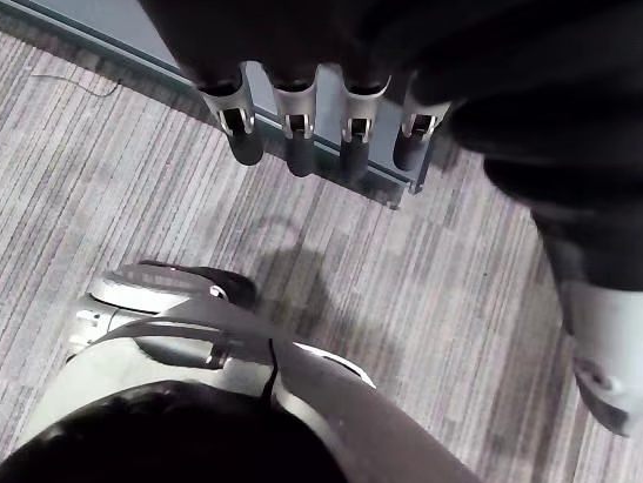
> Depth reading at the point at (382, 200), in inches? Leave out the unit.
25.8
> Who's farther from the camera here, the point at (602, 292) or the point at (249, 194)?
point at (249, 194)
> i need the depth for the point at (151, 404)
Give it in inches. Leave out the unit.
5.4
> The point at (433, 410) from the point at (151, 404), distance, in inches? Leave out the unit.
23.6
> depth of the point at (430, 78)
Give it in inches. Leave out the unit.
2.7
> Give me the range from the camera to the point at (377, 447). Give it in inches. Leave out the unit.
4.8
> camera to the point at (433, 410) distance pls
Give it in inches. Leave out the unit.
24.3
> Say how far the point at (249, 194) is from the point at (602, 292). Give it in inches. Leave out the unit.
22.2
